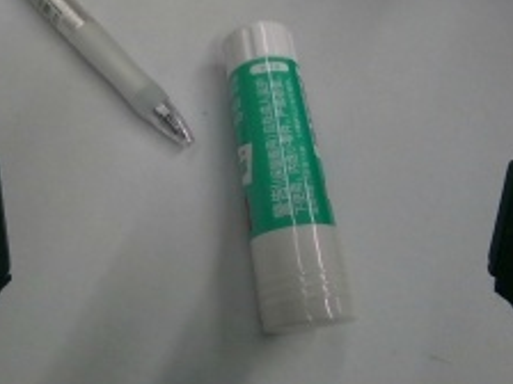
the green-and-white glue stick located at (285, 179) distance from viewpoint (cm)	14.2
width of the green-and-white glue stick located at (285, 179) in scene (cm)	2.3
